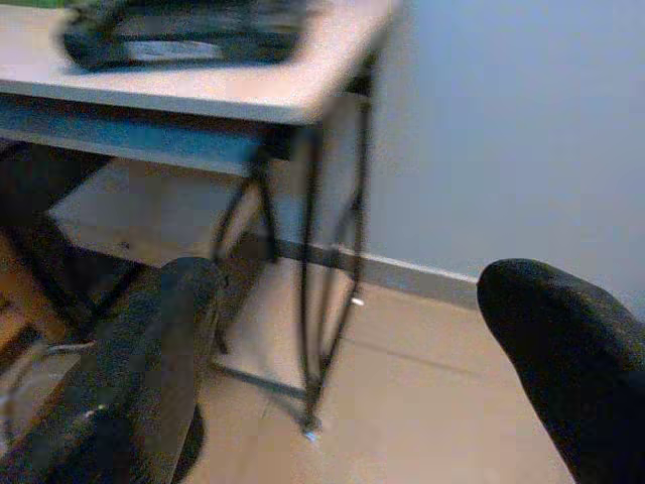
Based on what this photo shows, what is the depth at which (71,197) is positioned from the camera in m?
0.820

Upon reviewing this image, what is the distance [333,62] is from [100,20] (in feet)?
0.672

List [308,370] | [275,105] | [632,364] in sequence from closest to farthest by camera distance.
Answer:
[632,364] < [275,105] < [308,370]

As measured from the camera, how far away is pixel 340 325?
0.931m

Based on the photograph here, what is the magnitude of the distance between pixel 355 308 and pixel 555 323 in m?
0.940

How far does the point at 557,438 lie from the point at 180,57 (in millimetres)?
371

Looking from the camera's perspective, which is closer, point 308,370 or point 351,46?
point 351,46

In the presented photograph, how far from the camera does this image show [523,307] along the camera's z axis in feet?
0.280

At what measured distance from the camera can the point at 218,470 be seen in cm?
78.6

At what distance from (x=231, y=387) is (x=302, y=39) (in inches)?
29.62

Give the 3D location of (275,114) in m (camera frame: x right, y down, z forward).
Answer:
(-0.035, -0.091, 0.304)

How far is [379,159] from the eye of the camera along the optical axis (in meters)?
0.802

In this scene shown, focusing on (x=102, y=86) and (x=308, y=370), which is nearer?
(x=102, y=86)

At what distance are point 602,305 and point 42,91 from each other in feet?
1.390

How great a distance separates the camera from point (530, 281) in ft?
0.276

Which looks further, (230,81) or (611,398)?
(230,81)

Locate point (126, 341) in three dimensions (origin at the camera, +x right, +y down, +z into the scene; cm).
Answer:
(-3.1, 1.7, 6.4)

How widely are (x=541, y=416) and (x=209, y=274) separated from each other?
77 millimetres

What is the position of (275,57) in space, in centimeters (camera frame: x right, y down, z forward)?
(-4.0, -15.4, 35.0)

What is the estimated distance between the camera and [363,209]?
0.852 metres

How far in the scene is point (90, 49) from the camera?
0.339 m

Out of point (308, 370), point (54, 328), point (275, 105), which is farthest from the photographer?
point (54, 328)

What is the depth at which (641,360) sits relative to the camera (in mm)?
60
